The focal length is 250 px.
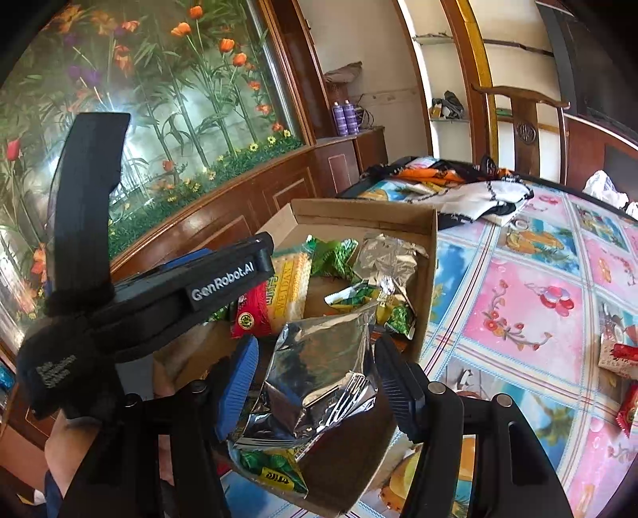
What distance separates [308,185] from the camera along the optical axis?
4.194 feet

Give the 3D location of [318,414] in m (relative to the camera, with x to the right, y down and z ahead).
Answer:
(0.002, 0.060, 0.093)

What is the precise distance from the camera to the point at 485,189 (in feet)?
0.906

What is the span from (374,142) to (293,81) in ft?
2.128

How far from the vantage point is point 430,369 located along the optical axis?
0.158 metres

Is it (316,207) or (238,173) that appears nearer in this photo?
(316,207)

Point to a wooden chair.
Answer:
(522, 127)

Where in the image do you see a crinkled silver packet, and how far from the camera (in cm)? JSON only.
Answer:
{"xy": [319, 379], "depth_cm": 10.6}

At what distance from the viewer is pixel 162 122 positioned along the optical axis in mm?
698

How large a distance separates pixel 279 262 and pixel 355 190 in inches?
11.32

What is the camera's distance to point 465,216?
266 millimetres

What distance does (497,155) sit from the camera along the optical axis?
963 millimetres

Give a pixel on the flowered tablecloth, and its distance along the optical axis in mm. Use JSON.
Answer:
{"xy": [518, 311], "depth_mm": 164}

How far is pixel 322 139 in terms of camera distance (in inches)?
52.38

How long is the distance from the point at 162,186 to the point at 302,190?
2.363ft

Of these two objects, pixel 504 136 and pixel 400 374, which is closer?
pixel 400 374

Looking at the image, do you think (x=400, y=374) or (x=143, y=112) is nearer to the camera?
(x=400, y=374)

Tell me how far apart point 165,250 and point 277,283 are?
31.41 inches

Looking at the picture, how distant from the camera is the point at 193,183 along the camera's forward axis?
2.834 feet

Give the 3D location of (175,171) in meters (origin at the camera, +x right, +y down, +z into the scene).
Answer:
(-0.559, -0.419, 0.805)

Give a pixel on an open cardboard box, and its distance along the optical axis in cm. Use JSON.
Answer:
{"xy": [359, 211], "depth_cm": 30.2}
